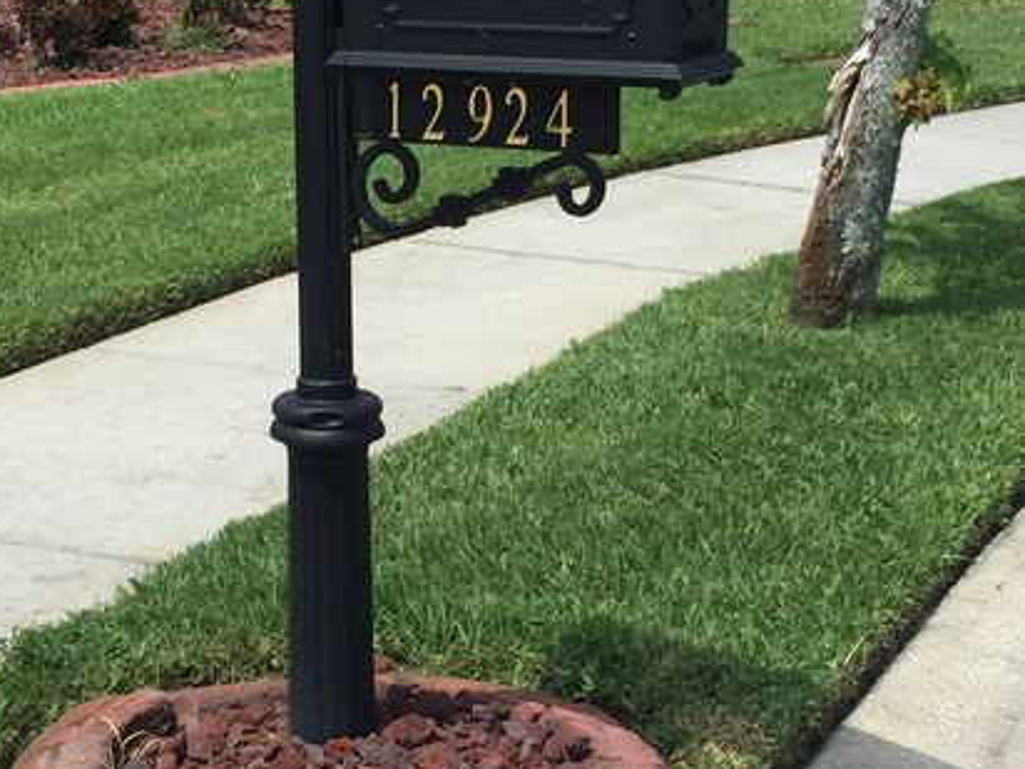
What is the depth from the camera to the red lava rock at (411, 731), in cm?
398.8
